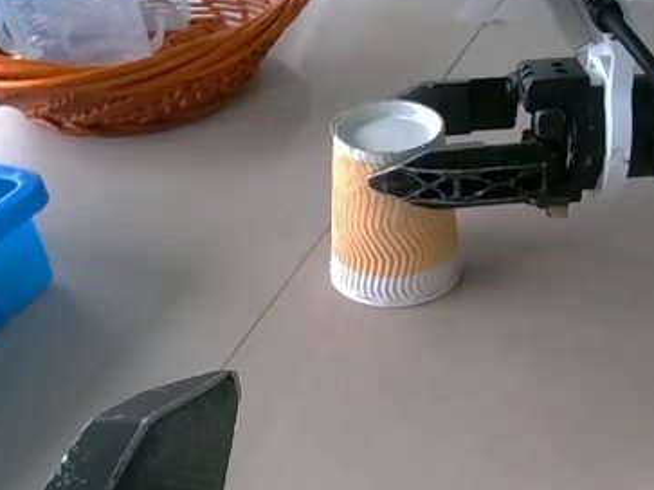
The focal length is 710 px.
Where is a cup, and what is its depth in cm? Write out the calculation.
Pixel: (395, 256)
Edges: (396, 101), (396, 305)
Size in pixels = 305 - 101 = 204 px
True size ≈ 10.0 cm
Depth = focal length * true size / size in pixels = 710 * 10.0 / 204 = 34.8 cm
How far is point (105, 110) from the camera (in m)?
0.472
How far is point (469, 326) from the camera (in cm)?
35.1
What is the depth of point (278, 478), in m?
0.293
